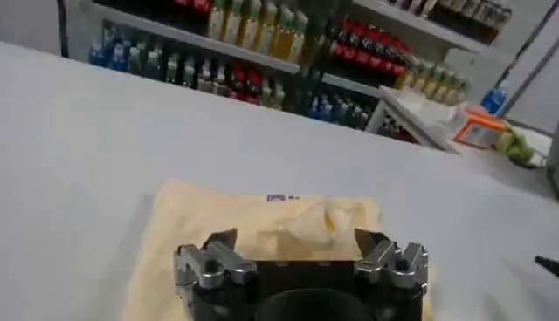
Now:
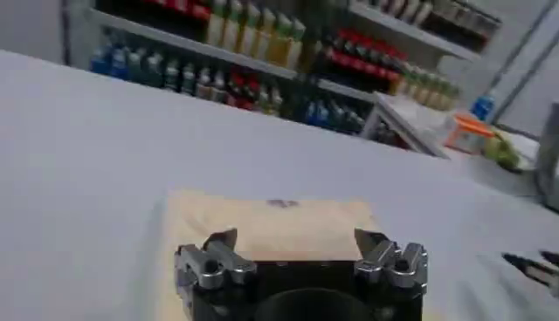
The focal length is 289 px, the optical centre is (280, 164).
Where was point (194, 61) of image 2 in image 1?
[195, 55]
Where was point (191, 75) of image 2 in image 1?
[192, 69]
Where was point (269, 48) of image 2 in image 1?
[271, 41]
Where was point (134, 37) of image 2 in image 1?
[133, 32]
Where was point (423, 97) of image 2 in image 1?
[430, 91]
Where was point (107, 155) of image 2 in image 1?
[95, 148]
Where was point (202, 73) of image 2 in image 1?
[203, 68]
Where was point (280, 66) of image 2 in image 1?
[283, 60]
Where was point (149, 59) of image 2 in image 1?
[149, 53]
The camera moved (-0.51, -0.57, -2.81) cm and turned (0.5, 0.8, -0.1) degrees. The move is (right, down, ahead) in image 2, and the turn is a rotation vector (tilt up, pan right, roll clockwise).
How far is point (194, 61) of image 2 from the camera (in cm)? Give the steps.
Match in image 1: (195, 55)
Lens distortion: small
With the camera's turn undone = (195, 55) rotated by (-0.5, -0.8, 0.1) degrees = (191, 57)
Disparity in y = 57 − 61 = -4 px, too small to triangulate
Depth by eye ≈ 143.9 cm
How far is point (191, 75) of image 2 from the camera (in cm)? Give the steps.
Match in image 1: (192, 69)
Lens distortion: small
With the camera's turn undone = (192, 69) rotated by (-0.5, -0.8, 0.1) degrees = (188, 71)
Disparity in y = 71 − 75 = -4 px, too small to triangulate
Depth by eye ≈ 129.7 cm
